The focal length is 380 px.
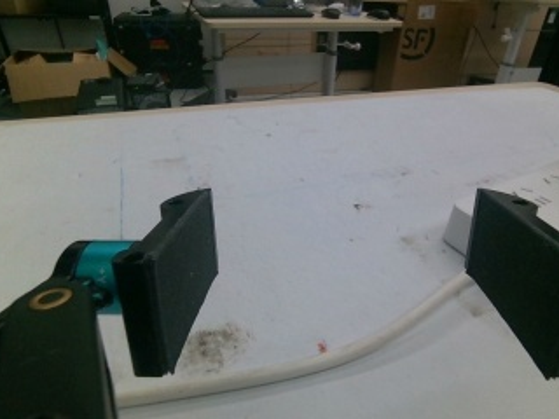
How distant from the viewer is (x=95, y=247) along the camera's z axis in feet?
0.27

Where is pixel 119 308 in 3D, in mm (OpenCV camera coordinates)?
(-30, 19, 75)

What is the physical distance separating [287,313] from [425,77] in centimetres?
275.0

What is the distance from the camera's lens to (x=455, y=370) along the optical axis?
0.575 ft

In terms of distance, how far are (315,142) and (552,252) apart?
0.33m

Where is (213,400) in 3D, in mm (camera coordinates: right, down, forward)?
(-28, 83, 167)

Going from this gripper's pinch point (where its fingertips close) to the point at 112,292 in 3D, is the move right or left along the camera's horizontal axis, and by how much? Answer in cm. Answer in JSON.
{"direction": "left", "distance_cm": 5.1}

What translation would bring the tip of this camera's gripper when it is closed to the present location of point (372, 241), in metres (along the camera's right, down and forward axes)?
(0.046, 0.015, 0.145)

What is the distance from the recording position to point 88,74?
214.2 cm

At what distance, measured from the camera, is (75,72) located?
83.74 inches

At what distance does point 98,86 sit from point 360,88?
1788mm

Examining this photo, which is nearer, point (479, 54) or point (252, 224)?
point (252, 224)

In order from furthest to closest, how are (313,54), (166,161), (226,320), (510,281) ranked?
(313,54) → (166,161) → (226,320) → (510,281)

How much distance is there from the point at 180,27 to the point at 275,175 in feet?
8.38

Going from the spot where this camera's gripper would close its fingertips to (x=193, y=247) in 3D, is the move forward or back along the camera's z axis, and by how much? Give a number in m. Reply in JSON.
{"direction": "back", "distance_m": 0.022}

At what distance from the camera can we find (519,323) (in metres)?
0.08

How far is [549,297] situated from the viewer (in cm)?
7.3

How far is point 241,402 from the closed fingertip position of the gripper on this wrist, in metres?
0.10

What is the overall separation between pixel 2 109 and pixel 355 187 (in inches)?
108.90

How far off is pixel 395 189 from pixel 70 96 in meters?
2.33

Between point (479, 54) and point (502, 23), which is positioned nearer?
point (502, 23)

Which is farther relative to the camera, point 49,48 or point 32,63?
point 49,48

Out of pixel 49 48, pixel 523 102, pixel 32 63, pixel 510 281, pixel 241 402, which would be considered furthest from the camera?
pixel 49 48

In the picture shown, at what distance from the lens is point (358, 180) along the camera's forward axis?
1.076ft

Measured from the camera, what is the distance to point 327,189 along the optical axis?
0.31 m

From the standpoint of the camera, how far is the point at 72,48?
276.2 cm

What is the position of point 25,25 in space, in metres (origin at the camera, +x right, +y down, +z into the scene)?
(-1.691, -1.234, 2.664)
